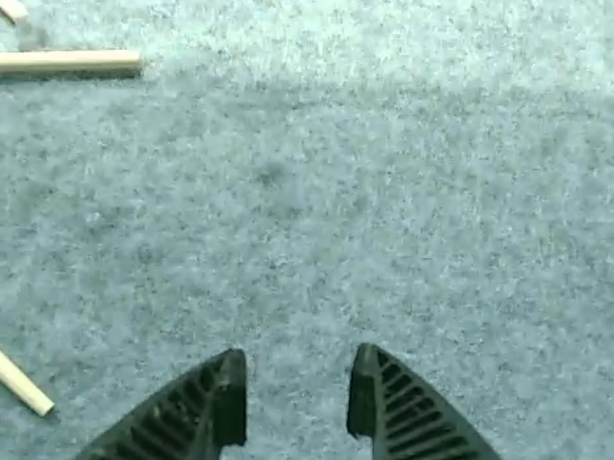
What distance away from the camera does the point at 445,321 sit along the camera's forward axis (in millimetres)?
194

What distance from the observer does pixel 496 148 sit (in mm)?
226

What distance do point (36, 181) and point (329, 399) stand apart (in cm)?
11.4

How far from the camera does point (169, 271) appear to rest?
18.2 centimetres

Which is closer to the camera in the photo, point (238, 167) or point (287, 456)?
point (287, 456)

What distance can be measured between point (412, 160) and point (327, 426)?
100mm

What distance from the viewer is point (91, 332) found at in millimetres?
170

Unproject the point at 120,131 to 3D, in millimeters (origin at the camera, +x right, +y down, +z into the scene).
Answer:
(-62, -33, 198)

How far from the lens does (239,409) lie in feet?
0.380

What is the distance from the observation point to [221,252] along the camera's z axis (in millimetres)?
188

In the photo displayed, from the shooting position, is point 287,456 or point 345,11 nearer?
point 287,456

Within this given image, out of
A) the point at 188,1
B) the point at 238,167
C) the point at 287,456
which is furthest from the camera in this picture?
the point at 188,1

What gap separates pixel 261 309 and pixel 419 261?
0.187ft

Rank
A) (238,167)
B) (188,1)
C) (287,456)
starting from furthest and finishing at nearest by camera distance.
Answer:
(188,1) → (238,167) → (287,456)

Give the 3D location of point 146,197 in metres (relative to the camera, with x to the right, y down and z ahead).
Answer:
(-0.052, -0.011, 0.190)

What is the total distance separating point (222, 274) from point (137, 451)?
3.73 inches

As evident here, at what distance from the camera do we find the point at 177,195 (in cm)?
19.2

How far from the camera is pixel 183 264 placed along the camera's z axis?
0.603 ft

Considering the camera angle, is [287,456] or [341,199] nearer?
[287,456]

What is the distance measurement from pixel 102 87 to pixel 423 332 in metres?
0.135

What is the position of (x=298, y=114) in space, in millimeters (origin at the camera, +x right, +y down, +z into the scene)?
(-3, -42, 215)

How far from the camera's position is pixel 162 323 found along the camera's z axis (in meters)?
0.175

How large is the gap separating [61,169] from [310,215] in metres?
0.082
